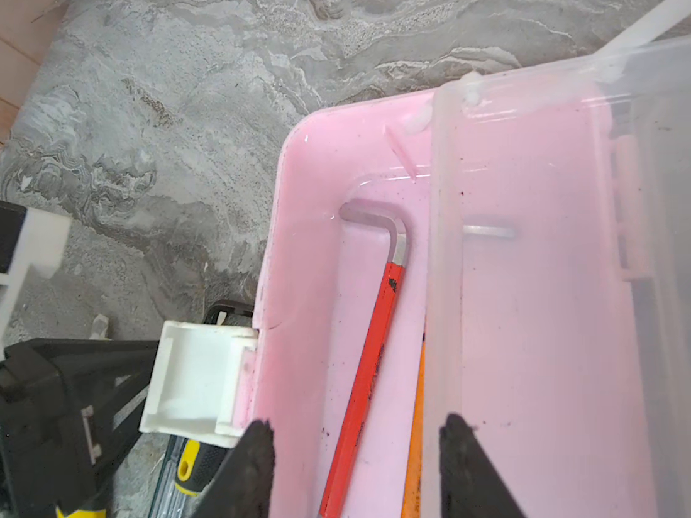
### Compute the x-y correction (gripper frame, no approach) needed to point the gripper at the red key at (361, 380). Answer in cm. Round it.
right 1 cm, down 10 cm

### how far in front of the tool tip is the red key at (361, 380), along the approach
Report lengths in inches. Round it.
4 in

